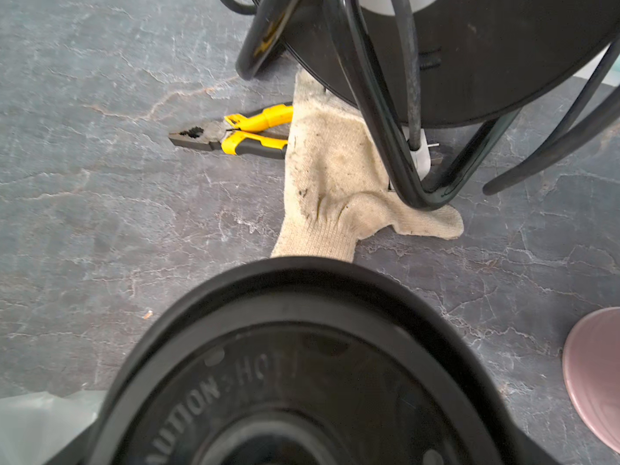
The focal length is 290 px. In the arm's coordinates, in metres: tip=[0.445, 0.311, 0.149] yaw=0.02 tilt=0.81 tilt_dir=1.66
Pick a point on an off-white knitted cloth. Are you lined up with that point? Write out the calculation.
Off-white knitted cloth: at (340, 203)
Spot straight below the gripper: (317, 372)
Error right in the image ≈ 0.020 m
Error up in the image ≈ 0.123 m
Image right, in the arm's axes = (cos(yaw), sin(yaw)) = (cos(0.02), sin(0.02)) = (1.000, 0.020)
Image up, in the arm's axes = (-sin(yaw), cos(yaw)) = (-0.020, 1.000)
Move = error right × image right + error up × image up = 0.020 × (1.000, 0.020) + 0.123 × (-0.020, 1.000) = (0.018, 0.123) m
Goal = tip + move = (0.445, 0.311) + (0.018, 0.123) = (0.463, 0.434) m
Length of the move = √(0.018² + 0.123²) = 0.124 m
Lined up (within 0.02 m)? 0.124 ≥ 0.02, so no
